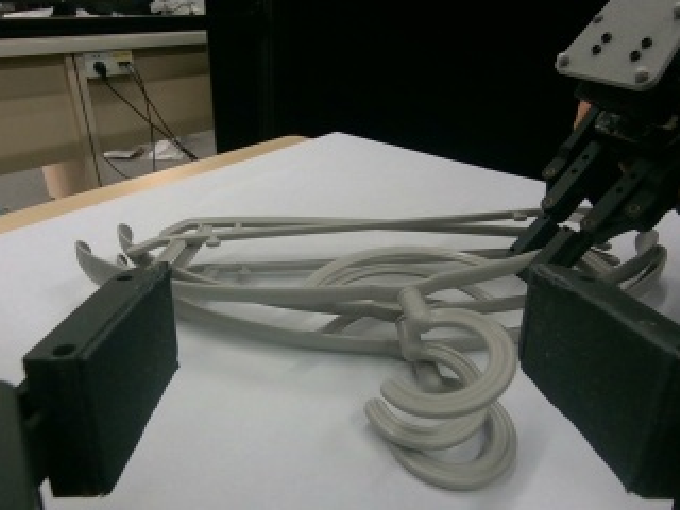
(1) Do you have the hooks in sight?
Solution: yes
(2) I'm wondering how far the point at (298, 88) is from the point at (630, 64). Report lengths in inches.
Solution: around 50.4in
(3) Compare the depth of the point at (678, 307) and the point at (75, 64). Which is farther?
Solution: the point at (75, 64)
